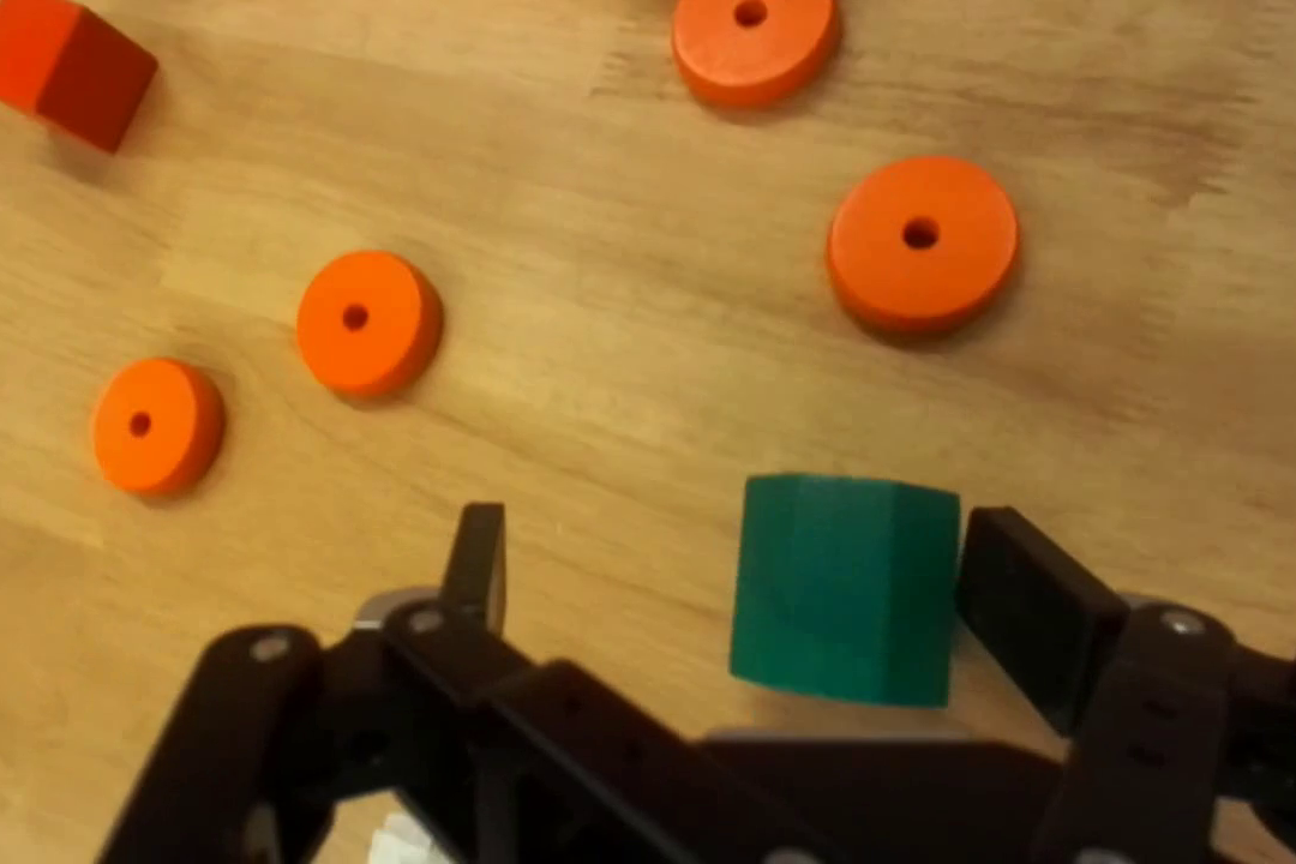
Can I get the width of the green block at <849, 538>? 3.7 cm
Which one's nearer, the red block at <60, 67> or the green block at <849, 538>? the green block
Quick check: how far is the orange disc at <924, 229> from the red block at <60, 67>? 22.9 cm
